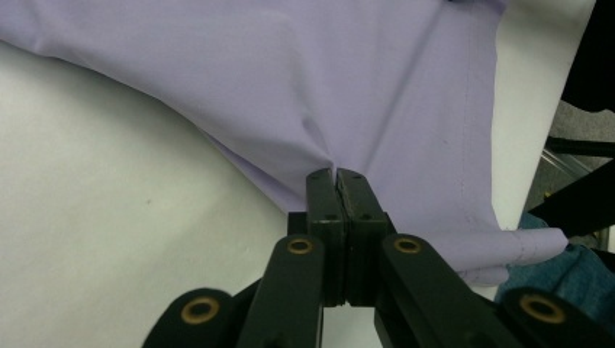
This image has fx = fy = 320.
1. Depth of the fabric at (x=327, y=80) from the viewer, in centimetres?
15.1 cm.
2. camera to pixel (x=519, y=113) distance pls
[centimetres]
19.6 cm.
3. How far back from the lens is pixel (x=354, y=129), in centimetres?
14.3 cm.
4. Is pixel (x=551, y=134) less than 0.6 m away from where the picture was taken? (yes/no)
No.
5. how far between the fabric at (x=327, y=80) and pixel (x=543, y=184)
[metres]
1.293 m.
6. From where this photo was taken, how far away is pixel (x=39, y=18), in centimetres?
10.8 cm.
